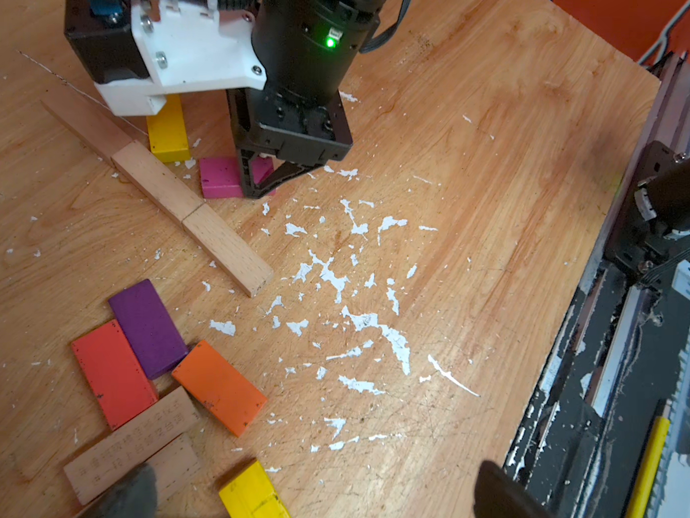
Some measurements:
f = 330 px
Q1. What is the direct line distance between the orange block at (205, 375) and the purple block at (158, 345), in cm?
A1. Around 3.7 cm.

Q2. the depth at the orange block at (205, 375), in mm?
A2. The camera is 226 mm from the orange block at (205, 375).

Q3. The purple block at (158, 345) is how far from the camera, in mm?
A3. The purple block at (158, 345) sits about 227 mm away.

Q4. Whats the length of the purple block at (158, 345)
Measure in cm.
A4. I'd put the purple block at (158, 345) at 6.2 cm.

